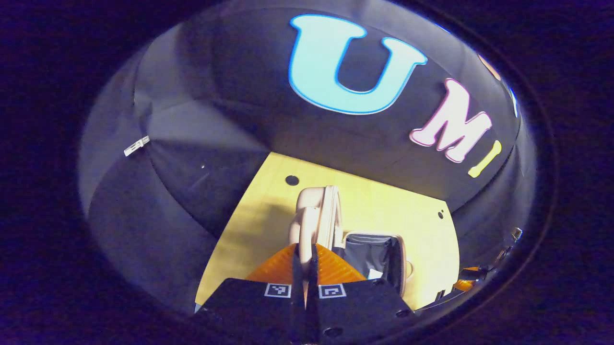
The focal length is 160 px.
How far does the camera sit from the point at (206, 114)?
16.9 inches
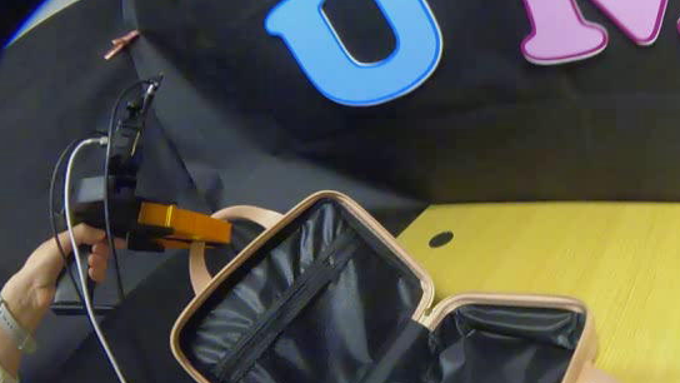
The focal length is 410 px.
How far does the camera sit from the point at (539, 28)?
18.0 inches
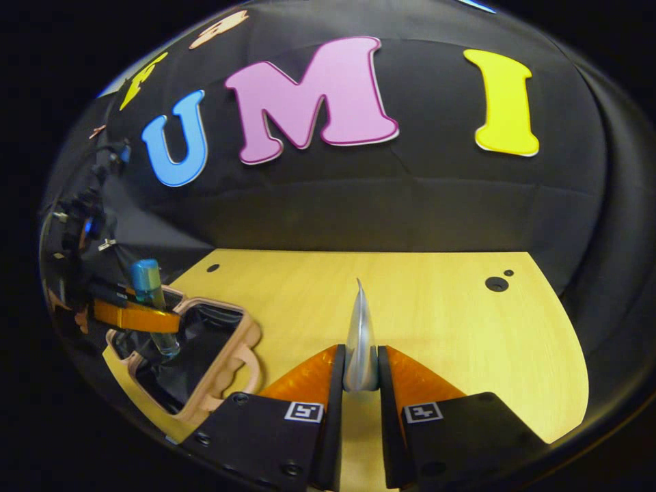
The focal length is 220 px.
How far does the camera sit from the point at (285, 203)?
21.3 inches
